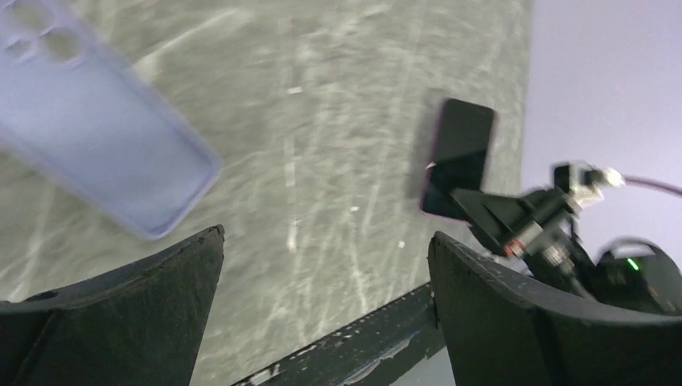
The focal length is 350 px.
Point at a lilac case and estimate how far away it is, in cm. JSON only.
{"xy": [91, 126], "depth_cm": 21.0}
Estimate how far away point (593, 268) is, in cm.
37.0
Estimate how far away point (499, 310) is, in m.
0.083
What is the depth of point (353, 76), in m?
0.361
